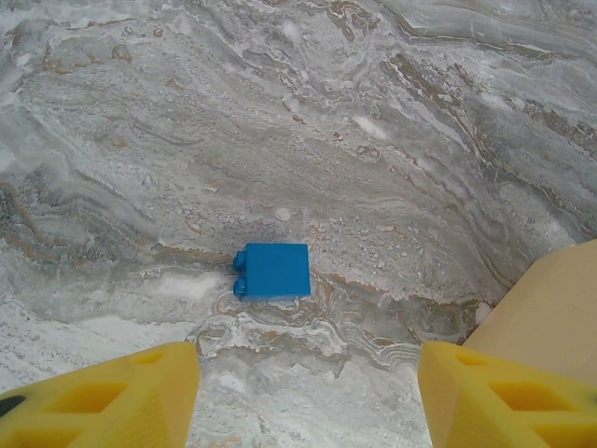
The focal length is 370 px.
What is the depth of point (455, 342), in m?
0.275
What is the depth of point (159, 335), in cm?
21.8
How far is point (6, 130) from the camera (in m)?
0.229
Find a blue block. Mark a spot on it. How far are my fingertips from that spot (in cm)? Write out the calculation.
Where the fingertips would meet: pixel (308, 362), depth ≈ 9.3 cm
Blue block: pixel (272, 270), depth ≈ 21.8 cm
Forward = object depth − fingertip depth = 21.8 − 9.3 = 12.5 cm
Right of the fingertips ≈ -1.9 cm
Down from the fingertips ≈ -0.8 cm
Total distance = √(forward² + right² + down²) = √(12.5² + (-1.9)² + (-0.8)²) = 12.7 cm
